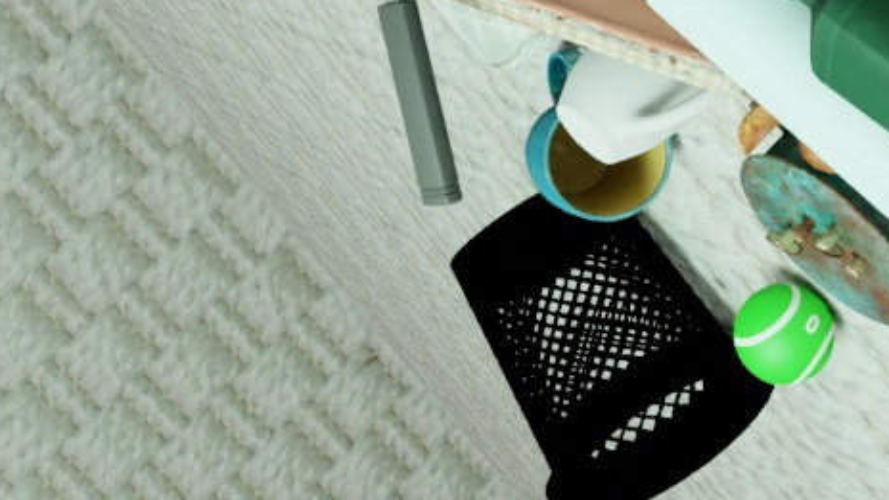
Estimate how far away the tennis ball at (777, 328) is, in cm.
114.4
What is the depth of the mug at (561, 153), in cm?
116.1
